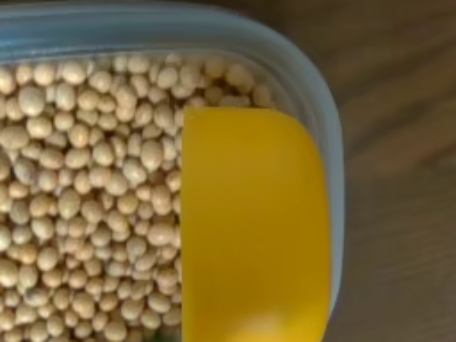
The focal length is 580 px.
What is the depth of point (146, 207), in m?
0.181
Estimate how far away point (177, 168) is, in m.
0.178
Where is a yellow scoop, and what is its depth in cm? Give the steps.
Position in the image: (255, 186)
Edges: (184, 252), (330, 252)
Size in the image = 330 - 184 = 146 px
True size ≈ 2.8 cm
Distance = focal length × true size / size in the image = 580 × 2.8 / 146 = 11.1 cm
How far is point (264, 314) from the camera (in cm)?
10.5
